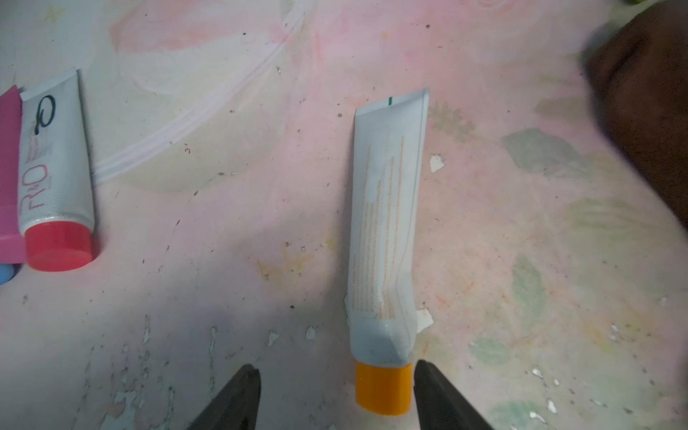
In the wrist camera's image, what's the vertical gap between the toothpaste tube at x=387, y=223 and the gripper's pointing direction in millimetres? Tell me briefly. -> You need 31 millimeters up.
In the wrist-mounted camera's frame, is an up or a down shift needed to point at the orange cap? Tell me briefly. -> Move the hand down.
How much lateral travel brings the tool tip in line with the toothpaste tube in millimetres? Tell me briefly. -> Maybe 26 millimeters right.
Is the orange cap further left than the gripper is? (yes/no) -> no
